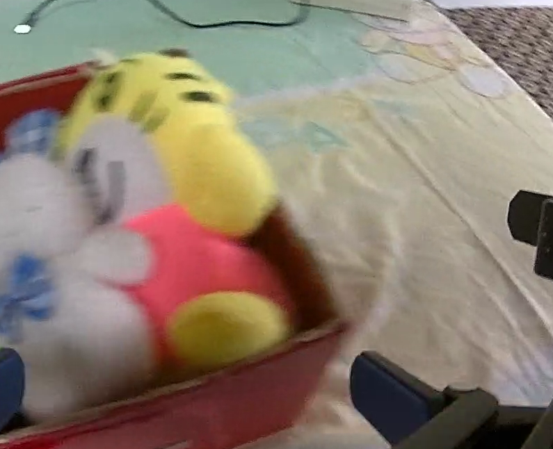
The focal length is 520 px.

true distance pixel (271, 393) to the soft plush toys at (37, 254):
109 millimeters
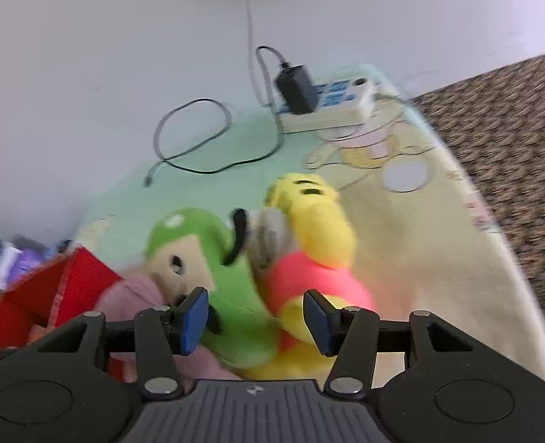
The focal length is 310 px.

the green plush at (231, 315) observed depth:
195 millimeters
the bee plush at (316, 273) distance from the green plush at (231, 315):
62 millimeters
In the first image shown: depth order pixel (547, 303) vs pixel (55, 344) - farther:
pixel (547, 303)
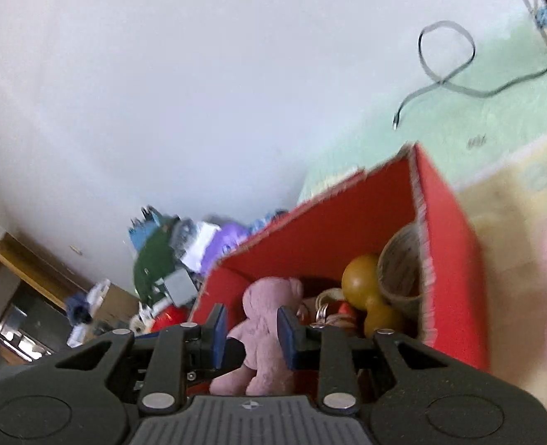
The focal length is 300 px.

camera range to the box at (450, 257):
165 millimeters
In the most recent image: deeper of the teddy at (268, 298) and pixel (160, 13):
pixel (160, 13)
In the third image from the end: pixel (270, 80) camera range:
480 millimeters
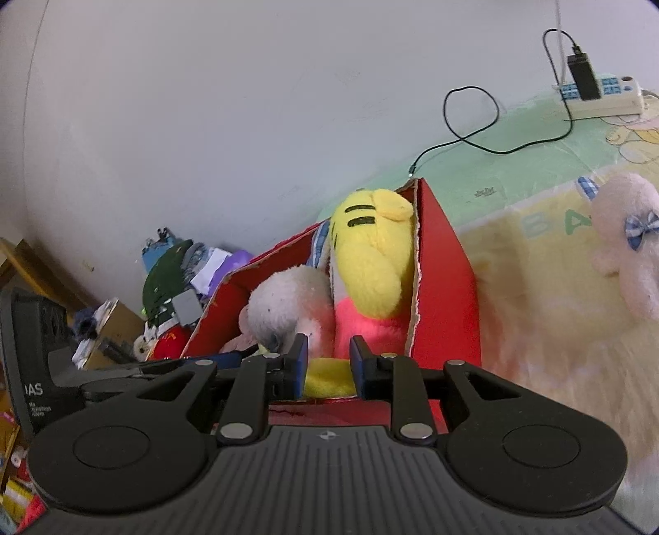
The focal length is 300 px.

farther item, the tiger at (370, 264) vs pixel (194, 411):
the tiger at (370, 264)
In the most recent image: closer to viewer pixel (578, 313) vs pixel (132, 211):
pixel (578, 313)
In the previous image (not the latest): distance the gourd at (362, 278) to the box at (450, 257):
124 millimeters
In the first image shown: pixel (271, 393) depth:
205 millimeters
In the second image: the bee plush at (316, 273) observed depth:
207 millimeters
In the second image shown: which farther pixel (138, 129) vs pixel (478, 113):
pixel (138, 129)
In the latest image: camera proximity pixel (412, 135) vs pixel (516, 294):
pixel (516, 294)
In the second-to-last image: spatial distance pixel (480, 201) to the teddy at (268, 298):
251 millimeters
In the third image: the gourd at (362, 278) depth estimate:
282 millimeters
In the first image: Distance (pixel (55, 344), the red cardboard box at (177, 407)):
50 millimeters
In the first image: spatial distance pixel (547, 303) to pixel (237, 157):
290 millimeters
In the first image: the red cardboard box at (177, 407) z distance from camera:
171 millimeters
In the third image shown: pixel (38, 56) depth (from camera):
605 millimeters
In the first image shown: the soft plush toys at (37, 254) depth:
180 millimeters
